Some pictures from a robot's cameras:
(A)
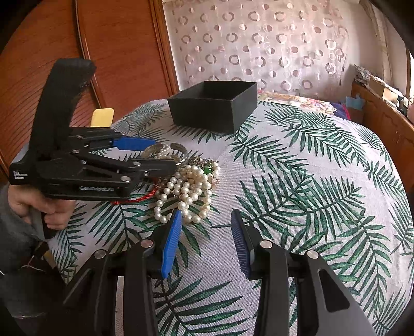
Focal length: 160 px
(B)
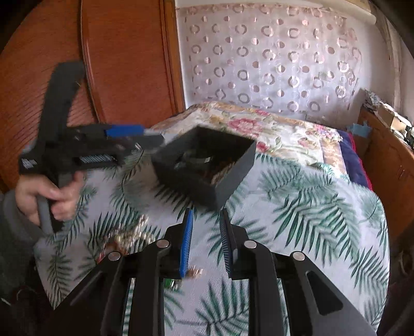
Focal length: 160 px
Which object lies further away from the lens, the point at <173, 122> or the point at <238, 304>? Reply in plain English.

Between the point at <238, 304> and the point at <173, 122>, the one that lies farther from the camera is the point at <173, 122>.

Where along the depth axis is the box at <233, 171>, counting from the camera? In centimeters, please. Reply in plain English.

The distance between the lens and the box at <233, 171> is 20.7 cm.

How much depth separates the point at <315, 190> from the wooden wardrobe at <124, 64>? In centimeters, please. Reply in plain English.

Taking the point at <315, 190> as the reference, the wooden wardrobe at <124, 64> is farther away by 52.0 cm.

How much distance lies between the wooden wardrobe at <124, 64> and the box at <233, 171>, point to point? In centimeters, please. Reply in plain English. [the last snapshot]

The wooden wardrobe at <124, 64> and the box at <233, 171> sit about 104.9 cm from each other.

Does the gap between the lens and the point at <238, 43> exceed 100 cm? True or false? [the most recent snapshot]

True.

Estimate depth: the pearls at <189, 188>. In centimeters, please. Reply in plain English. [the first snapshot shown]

The distance between the camera and the pearls at <189, 188> comes out to 15.8 cm.

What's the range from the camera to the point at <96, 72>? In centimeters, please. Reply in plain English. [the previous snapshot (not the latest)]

The camera is separated from the point at <96, 72> by 62.5 cm.

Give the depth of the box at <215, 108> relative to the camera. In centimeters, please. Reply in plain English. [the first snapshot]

The camera sees the box at <215, 108> at a depth of 22.4 cm.

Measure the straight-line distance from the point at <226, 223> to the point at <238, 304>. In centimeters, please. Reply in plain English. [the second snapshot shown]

The straight-line distance between the point at <226, 223> and the point at <238, 304> is 10.9 cm.

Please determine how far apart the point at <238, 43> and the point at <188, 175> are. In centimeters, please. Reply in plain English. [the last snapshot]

A straight line from the point at <238, 43> to the point at <188, 175> would be 205.0 cm long.

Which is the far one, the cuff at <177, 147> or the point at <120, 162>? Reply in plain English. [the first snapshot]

Checking the cuff at <177, 147> against the point at <120, 162>, the farther from the camera turns out to be the cuff at <177, 147>.

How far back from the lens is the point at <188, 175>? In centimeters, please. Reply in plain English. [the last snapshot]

The point at <188, 175> sits 20.3 cm from the camera.

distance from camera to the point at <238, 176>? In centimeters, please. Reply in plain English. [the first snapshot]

The depth of the point at <238, 176> is 17.6 cm.

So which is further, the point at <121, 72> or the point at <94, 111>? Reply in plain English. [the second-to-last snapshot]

As for the point at <121, 72> and the point at <94, 111>, the farther away is the point at <121, 72>.

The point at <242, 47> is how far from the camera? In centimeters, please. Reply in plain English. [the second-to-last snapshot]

The camera is separated from the point at <242, 47> by 148.2 cm.

